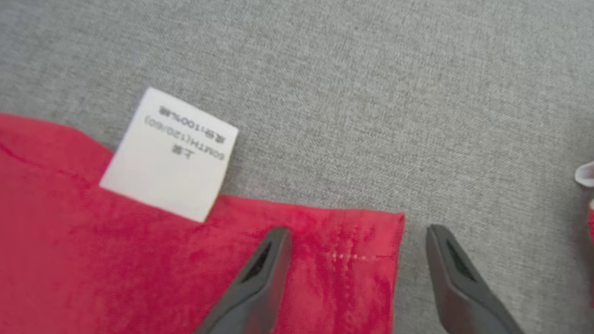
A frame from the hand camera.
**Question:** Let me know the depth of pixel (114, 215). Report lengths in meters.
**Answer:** 0.118 meters

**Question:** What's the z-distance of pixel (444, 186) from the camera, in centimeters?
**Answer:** 11.9 centimeters

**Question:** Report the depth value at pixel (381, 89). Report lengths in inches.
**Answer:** 5.3 inches

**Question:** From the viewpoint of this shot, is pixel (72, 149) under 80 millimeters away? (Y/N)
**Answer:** N

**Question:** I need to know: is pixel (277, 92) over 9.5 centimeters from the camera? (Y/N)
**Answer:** Y

